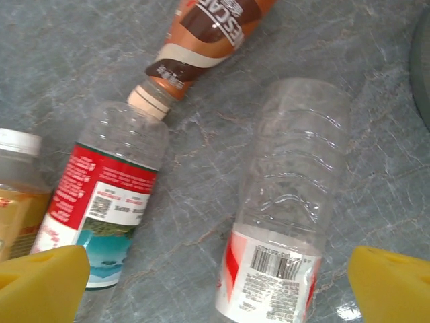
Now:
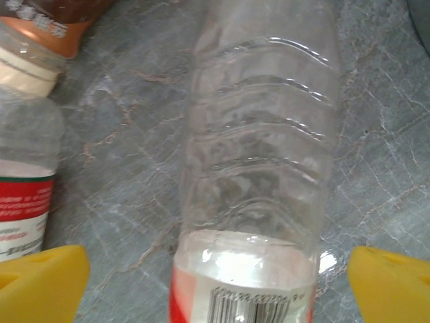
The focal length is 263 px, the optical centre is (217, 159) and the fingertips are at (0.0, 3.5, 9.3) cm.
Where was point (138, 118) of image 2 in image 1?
[214, 142]
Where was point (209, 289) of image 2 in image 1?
[254, 245]
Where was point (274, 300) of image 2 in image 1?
[292, 258]
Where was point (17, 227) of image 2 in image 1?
[140, 197]
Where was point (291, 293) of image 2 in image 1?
[302, 257]
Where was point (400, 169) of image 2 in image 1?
[397, 205]
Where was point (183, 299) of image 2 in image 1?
[237, 251]
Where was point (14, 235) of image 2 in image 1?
[138, 201]
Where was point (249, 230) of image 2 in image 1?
[282, 216]
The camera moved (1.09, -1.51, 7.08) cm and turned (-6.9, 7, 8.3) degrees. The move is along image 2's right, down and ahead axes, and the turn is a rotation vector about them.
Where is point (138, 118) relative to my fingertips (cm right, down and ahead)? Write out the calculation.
Same point in image 1: (214, 142)
Lens distortion: small
With the camera's turn undone = (214, 142) rotated by (6.9, -7, -8.3) degrees = (177, 113)
Shift in x = 177 - 138 = 39 px
Pixels from centre = 177 - 217 = -40 px
Depth = (focal length * move right - pixels from centre * move ahead) / shift = (263 * 1.09 - (-40) * 7.08) / 39 = (286.67 - (-283.2)) / 39 = 569.87 / 39 = 14.6 cm
Right of the camera = (x - centre x) * depth / focal length = (138 - 217) * 14.6 / 263 = -4.4 cm
Down from the camera = (y - centre y) * depth / focal length = (118 - 159) * 14.6 / 263 = -2.3 cm
Offset = (right, down, depth) - fingertips = (-4.4, -2.3, 14.6) - (0.0, 3.5, 9.3) = (-4.4, -5.8, 5.3) cm
If I closed now, would that point be between the fingertips? no
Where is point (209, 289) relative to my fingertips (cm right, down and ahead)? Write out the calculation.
Same point in image 1: (254, 245)
Lens distortion: small
With the camera's turn undone = (254, 245) rotated by (6.9, -7, -8.3) degrees = (230, 207)
Shift in y = 207 - 289 = -82 px
Pixels from centre = 207 - 159 = 48 px
Depth = (focal length * move down - pixels from centre * move ahead) / shift = (263 * (-1.51) - 48 * 7.08) / (-82) = (-397.13 - 339.84) / (-82) = -736.97 / (-82) = 9.0 cm
Right of the camera = (x - centre x) * depth / focal length = (209 - 217) * 9.0 / 263 = -0.3 cm
Down from the camera = (y - centre y) * depth / focal length = (289 - 159) * 9.0 / 263 = 4.4 cm
Offset = (right, down, depth) - fingertips = (-0.3, 4.4, 9.0) - (0.0, 3.5, 9.3) = (-0.3, 0.9, -0.3) cm
If I closed now, would that point be between the fingertips? yes
